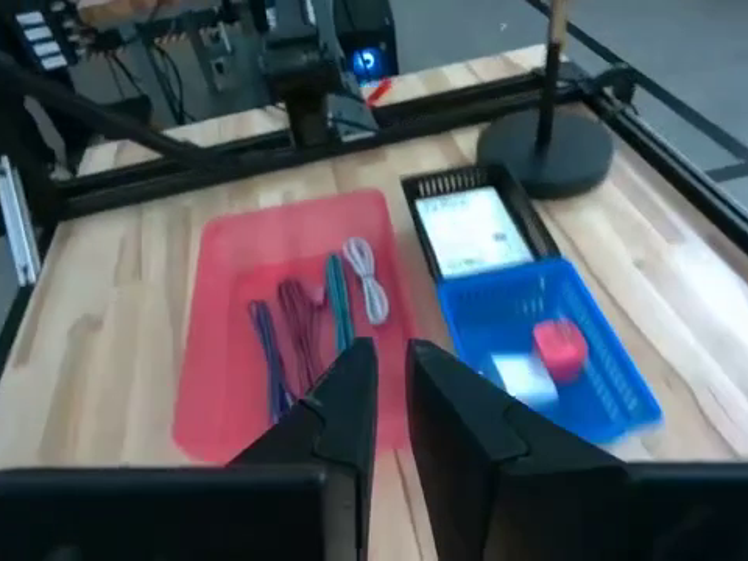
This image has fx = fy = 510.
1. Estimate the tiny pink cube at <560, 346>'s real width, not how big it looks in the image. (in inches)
1.4in.
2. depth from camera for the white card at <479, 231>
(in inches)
18.9in.
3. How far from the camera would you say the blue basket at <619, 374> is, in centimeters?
36.0cm.
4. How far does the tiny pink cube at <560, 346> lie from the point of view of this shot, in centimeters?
38.1cm.
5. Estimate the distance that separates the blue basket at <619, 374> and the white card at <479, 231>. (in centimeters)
18.0cm.
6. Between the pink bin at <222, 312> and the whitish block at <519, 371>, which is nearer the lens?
The whitish block.
